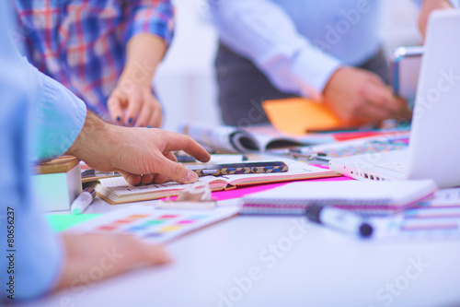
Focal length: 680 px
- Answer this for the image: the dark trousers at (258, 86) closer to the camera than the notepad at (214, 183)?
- no
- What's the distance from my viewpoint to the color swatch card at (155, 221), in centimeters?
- The color swatch card at (155, 221) sits about 66 cm away.
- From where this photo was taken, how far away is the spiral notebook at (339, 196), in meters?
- 0.68 m or so.
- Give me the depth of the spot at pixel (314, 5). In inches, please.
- 61 in or so.
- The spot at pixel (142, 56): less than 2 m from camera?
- yes
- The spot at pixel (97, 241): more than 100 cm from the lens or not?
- no
